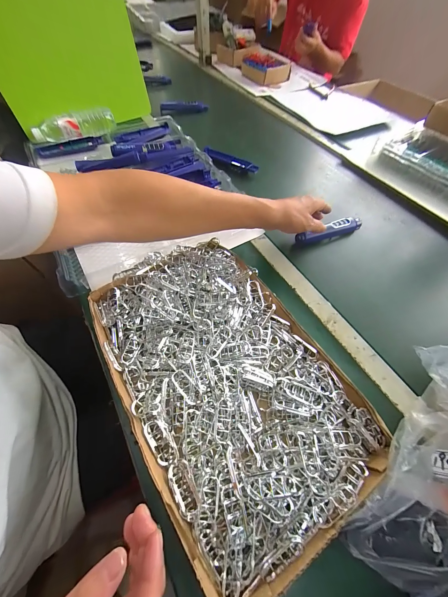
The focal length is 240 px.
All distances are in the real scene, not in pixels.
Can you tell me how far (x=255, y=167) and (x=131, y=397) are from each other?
2.015 feet

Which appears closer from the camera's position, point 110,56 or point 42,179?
point 42,179

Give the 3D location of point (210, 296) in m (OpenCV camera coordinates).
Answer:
(-0.021, -0.003, 0.378)

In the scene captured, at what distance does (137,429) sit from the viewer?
28.3 centimetres

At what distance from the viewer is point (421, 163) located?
0.63 meters

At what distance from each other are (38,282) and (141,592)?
65.0 centimetres

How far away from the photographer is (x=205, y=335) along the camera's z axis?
35.8cm

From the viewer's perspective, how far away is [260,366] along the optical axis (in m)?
0.35

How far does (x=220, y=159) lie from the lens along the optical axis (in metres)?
0.69

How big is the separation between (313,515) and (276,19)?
290.7 cm

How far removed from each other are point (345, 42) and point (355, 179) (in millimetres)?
1161

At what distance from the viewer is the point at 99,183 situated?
0.868 ft

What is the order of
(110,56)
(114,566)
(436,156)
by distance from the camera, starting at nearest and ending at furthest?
(114,566)
(110,56)
(436,156)

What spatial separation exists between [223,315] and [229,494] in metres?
0.22

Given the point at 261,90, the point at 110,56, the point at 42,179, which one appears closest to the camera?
the point at 42,179

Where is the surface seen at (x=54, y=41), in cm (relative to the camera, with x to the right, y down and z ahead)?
(-38.6, -58.8, 54.2)

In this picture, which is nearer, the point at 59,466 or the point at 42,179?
the point at 42,179

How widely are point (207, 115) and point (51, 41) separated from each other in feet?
1.58

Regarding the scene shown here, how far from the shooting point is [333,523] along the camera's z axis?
24.8cm

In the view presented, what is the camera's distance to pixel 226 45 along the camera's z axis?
1162mm

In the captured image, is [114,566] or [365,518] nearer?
[114,566]

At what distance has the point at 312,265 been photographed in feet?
1.81

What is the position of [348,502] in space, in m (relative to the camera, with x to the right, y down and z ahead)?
(0.133, 0.219, 0.255)
